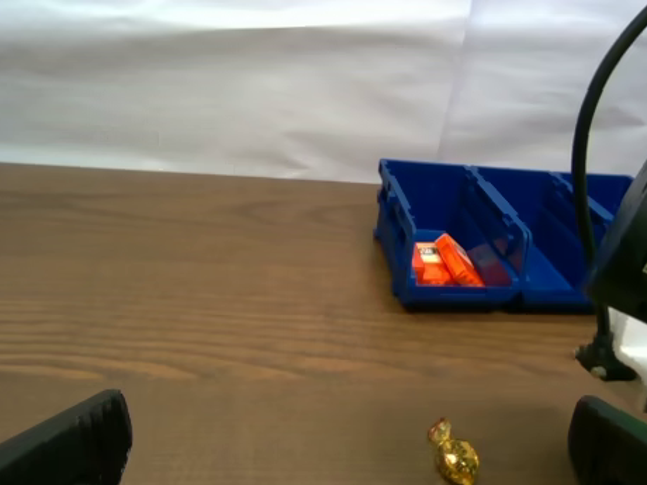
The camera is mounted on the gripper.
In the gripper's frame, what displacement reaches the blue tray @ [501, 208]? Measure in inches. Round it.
The hand-frame displacement from the fingertips to the blue tray @ [501, 208] is 5 inches right, 3 inches down and 12 inches forward.
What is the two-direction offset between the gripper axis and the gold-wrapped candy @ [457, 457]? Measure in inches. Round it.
Move the gripper 2 inches right and 6 inches down.
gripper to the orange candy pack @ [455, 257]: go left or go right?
Pretty sure it's right.
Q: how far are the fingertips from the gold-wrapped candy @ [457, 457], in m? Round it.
I'd put it at 0.20 meters.
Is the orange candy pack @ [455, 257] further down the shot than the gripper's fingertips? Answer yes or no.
No.
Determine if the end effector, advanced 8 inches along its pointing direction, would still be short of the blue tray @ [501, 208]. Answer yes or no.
Yes
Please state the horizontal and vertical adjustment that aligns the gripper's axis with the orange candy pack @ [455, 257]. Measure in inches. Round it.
The sideways and vertical offset from the gripper's axis to the orange candy pack @ [455, 257] is 3 inches right and 5 inches down.
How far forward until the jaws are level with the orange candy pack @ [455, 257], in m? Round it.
It's 0.31 meters.
